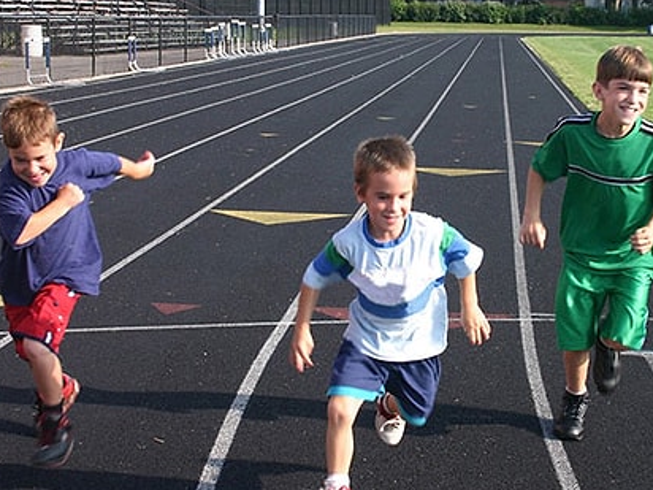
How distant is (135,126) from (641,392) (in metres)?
14.1

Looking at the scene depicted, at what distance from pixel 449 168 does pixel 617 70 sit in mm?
9707

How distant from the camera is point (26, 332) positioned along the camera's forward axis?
16.4 feet

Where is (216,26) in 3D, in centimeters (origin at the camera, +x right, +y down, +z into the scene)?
(-411, -816, 4648)

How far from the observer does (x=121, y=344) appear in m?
6.94

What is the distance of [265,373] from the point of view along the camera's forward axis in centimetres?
641

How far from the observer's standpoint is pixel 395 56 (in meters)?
47.6

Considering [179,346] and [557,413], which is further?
[179,346]

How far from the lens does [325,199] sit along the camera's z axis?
40.2 ft

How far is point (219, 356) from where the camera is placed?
673 cm

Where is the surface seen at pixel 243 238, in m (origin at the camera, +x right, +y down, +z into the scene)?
(-0.68, -0.05, 10.18)

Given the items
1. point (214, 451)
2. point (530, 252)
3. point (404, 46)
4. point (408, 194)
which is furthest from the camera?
point (404, 46)

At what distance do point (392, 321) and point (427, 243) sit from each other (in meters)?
0.31

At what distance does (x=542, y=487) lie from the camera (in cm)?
490

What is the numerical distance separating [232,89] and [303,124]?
319 inches

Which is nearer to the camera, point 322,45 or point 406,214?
point 406,214

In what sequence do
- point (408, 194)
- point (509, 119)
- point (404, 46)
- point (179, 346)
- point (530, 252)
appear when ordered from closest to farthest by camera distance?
point (408, 194)
point (179, 346)
point (530, 252)
point (509, 119)
point (404, 46)

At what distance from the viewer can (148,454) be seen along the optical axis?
5.22m

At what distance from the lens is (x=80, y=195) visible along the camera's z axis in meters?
4.91

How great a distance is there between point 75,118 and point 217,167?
6.48 m

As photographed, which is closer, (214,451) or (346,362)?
(346,362)

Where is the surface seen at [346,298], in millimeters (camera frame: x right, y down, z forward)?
(130, 353, 8129)

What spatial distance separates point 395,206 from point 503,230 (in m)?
6.61
